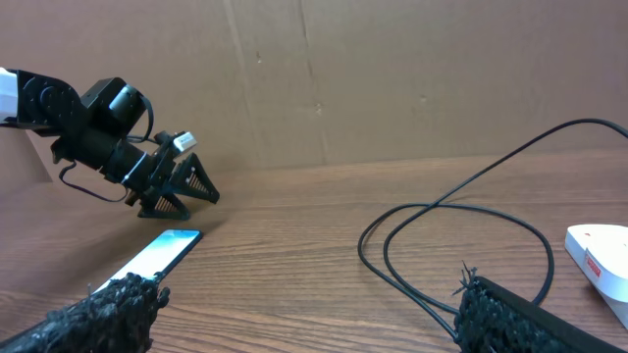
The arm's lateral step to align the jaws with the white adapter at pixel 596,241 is 26.4 centimeters to the right.
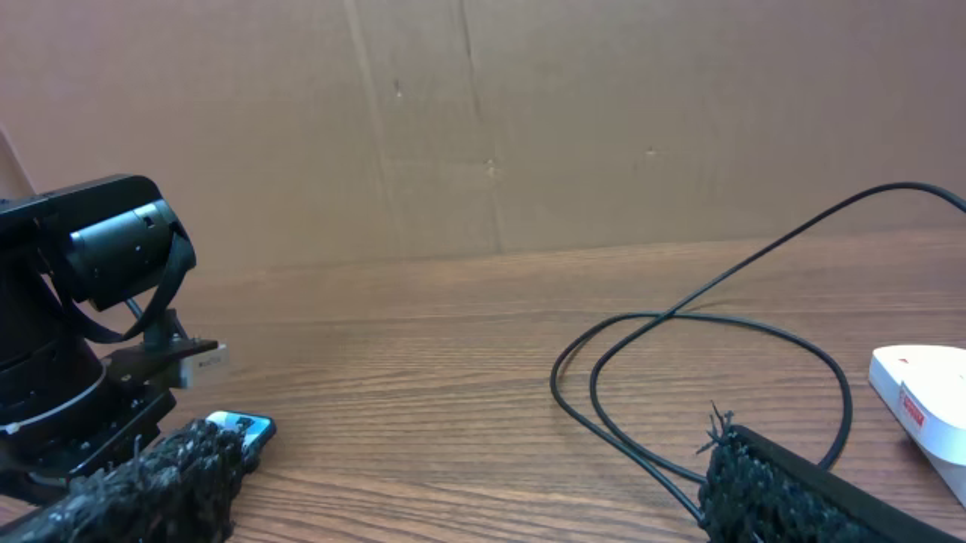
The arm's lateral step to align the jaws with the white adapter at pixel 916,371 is 26.4 centimeters to the right.
